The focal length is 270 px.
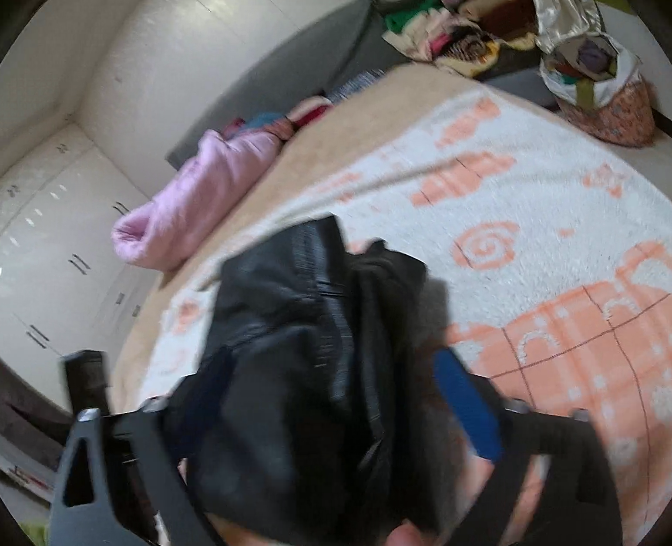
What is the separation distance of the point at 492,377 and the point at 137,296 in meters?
2.752

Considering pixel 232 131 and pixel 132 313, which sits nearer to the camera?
pixel 232 131

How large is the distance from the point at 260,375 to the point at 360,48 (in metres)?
1.903

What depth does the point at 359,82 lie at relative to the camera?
135.3cm

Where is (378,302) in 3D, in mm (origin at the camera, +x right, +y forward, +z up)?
(30, 186, -21)

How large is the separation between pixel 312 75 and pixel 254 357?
1890 millimetres

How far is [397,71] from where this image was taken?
1159 millimetres

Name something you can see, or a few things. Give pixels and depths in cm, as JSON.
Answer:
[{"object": "jacket", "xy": [312, 383], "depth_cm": 15.3}]

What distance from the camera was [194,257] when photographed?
1.000 meters

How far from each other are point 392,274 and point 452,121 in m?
0.400

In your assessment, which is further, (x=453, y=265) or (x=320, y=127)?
(x=320, y=127)

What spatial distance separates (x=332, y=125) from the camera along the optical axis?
0.997 metres

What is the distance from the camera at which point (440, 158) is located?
1.194 ft

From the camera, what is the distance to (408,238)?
1.000 feet

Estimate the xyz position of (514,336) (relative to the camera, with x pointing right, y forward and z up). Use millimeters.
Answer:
(132, 161, -46)

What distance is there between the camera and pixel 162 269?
117.4 cm

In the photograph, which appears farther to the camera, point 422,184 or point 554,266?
point 422,184

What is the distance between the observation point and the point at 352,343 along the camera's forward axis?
16.1cm
